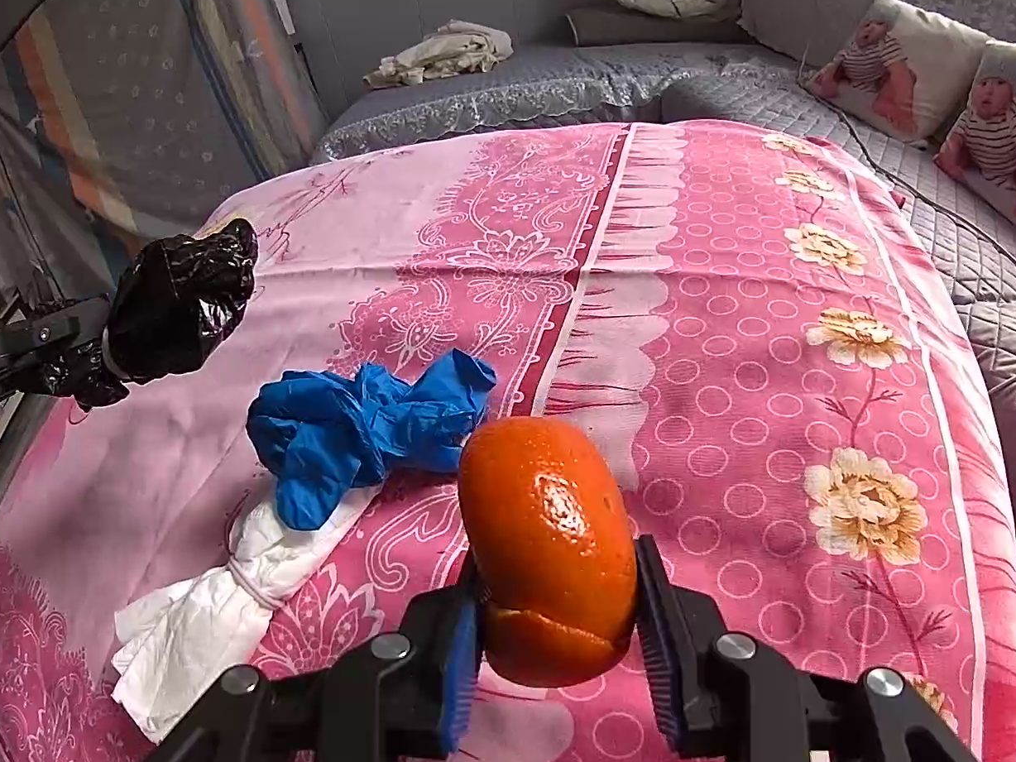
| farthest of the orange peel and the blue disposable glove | The blue disposable glove. |
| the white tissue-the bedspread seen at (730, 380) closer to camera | The white tissue. |
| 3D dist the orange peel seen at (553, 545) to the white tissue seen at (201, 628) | 5.6 inches. |
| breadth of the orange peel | 1.3 inches. |
